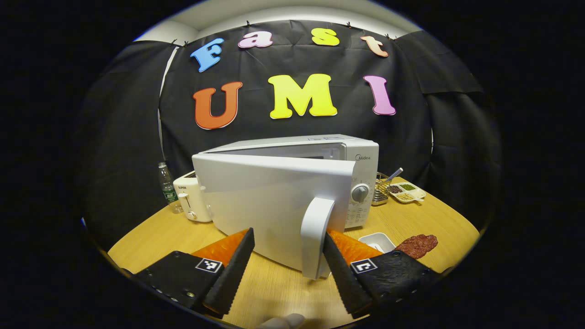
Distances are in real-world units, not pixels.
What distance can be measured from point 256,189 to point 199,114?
0.743 metres

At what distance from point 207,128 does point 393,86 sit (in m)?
1.110

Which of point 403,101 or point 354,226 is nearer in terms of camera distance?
point 354,226

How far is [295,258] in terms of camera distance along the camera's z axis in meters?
0.179

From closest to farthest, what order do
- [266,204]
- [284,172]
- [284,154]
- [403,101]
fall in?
1. [284,172]
2. [266,204]
3. [284,154]
4. [403,101]

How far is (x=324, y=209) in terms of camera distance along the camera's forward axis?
120 mm

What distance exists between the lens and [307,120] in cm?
69.0

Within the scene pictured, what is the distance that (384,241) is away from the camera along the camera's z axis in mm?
216

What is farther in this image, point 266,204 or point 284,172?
point 266,204

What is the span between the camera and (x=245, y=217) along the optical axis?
0.664 feet

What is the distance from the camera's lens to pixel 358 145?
0.253 m

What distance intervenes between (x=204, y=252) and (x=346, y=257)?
4.19 inches

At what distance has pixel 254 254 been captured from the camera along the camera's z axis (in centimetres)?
25.3

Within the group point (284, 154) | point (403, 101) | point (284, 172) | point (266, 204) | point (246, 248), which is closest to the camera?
point (246, 248)

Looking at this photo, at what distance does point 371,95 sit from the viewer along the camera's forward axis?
0.641m

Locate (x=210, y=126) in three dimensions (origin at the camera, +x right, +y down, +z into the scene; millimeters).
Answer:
(-421, -239, 660)

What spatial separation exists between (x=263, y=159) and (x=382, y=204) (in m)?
0.440

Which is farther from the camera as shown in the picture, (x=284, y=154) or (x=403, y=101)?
(x=403, y=101)

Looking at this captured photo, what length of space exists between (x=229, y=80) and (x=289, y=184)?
2.616ft

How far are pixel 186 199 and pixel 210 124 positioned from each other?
0.500m

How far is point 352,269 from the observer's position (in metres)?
0.062

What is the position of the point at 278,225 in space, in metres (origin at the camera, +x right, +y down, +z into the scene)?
(-0.016, 0.085, 0.169)

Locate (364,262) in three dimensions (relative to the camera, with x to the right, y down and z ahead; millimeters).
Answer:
(47, 69, 64)
